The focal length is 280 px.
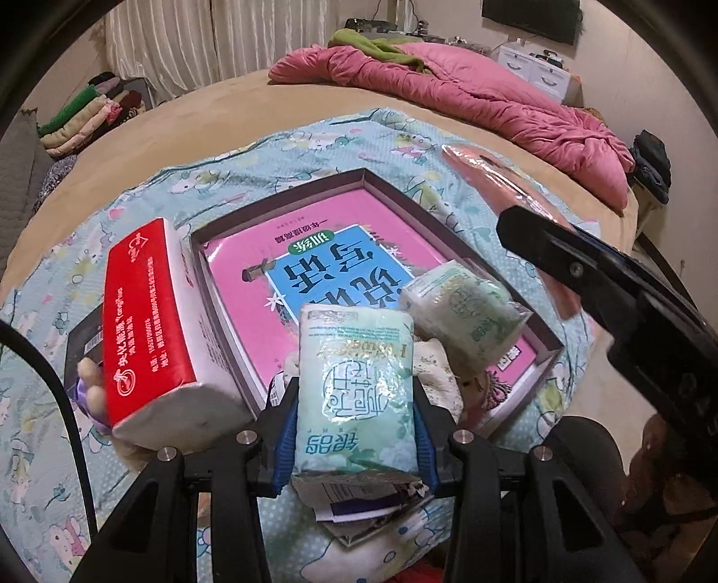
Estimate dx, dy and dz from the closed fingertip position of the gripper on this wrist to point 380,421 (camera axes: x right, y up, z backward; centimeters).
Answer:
(0.9, -0.4, 3.6)

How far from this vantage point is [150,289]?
145 millimetres

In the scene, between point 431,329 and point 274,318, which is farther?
point 274,318

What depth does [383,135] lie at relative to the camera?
0.446 meters

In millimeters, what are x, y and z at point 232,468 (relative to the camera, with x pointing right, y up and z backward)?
(-34, -43, -62)

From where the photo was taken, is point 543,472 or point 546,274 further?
point 546,274

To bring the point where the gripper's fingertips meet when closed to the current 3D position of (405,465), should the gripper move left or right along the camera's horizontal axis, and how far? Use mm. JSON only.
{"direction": "right", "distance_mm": 18}

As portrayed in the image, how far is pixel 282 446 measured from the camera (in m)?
0.076

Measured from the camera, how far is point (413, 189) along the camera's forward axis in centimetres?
32.7

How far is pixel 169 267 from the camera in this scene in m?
0.160

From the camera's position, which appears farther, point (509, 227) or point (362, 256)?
point (362, 256)

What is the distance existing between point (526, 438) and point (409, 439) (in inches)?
6.40

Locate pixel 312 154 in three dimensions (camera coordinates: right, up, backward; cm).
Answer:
(-7.3, 26.1, -39.6)

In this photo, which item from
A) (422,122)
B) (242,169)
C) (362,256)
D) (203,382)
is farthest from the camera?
(422,122)

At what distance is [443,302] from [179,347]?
0.156 meters

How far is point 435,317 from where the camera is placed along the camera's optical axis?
16.0 cm

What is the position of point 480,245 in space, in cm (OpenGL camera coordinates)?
(13.8, 7.6, -27.7)

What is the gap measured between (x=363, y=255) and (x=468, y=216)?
157 millimetres

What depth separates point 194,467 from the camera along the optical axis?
0.064 m

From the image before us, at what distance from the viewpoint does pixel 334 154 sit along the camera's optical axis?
1.294 ft

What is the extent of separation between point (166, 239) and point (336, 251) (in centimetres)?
16.2

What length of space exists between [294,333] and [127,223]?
0.378m

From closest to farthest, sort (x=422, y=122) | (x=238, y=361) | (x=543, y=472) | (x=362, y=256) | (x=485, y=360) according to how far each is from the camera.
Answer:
(x=543, y=472) < (x=485, y=360) < (x=238, y=361) < (x=362, y=256) < (x=422, y=122)

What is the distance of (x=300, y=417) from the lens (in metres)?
0.094

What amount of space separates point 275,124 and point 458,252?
20.00 inches

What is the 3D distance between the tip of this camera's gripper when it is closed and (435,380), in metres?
0.040

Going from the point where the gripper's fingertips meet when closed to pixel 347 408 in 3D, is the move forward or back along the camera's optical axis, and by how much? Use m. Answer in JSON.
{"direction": "back", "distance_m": 0.035}
